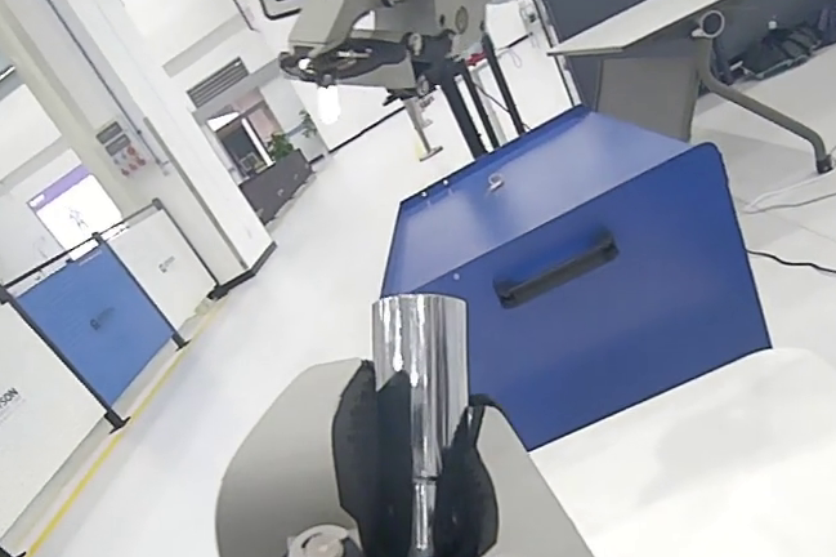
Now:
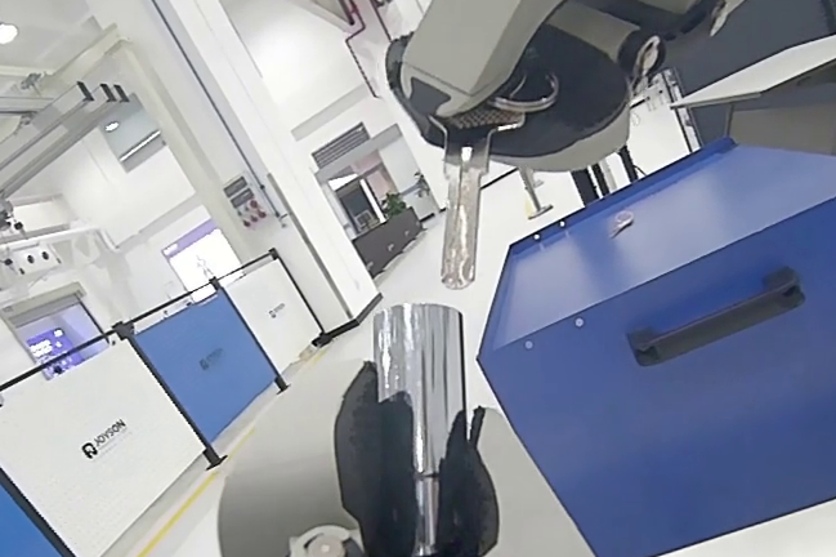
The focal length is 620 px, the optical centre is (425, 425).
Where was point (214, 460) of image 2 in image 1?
[117, 423]
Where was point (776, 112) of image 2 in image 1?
[641, 63]
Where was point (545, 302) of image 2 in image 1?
[432, 257]
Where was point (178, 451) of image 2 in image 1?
[77, 416]
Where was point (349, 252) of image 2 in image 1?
[237, 198]
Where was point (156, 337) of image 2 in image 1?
[39, 299]
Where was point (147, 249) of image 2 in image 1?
[10, 201]
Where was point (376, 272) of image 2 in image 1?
[268, 219]
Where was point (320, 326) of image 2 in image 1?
[214, 279]
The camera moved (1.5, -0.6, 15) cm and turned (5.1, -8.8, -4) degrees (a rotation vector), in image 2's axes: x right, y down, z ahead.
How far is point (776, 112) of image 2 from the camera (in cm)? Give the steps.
In image 1: (641, 63)
Lens distortion: too large to triangulate
Depth ≈ 215.5 cm
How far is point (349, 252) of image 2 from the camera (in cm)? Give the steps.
In image 1: (237, 198)
Lens distortion: small
Corrected for the turn = (237, 198) rotated by (-5.1, 8.8, 4) degrees = (354, 256)
Shift in x = 354 − 349 = 5 px, too small to triangulate
Depth ≈ 713.9 cm
